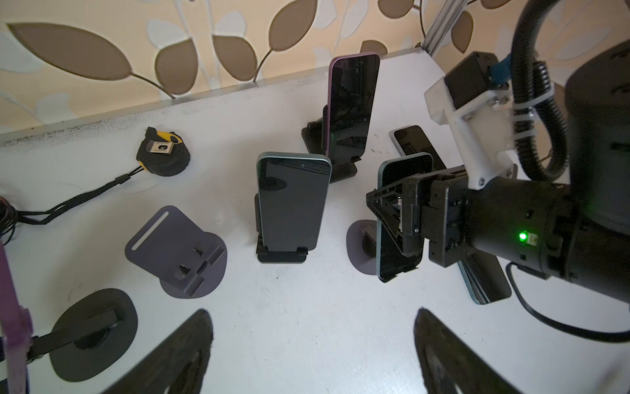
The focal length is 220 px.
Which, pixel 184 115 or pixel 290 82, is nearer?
pixel 184 115

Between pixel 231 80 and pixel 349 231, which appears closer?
pixel 349 231

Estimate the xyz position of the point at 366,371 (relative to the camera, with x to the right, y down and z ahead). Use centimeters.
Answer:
(6.6, 21.1, 28.2)

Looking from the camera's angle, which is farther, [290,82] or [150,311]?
[290,82]

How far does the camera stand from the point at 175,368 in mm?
71

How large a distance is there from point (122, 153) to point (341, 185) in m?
0.358

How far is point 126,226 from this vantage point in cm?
30.6

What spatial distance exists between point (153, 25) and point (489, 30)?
0.701 meters

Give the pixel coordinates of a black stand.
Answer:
[281,255]

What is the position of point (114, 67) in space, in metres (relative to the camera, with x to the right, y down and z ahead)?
(-0.317, -0.190, 0.347)

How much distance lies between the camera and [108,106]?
38.7cm

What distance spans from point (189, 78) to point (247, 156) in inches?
7.41

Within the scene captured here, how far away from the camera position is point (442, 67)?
0.648m

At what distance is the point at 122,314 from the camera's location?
26.5 centimetres

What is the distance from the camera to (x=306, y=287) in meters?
0.311

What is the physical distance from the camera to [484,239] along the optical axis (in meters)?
0.160

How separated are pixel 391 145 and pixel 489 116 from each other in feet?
0.968

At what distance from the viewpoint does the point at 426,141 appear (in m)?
0.449
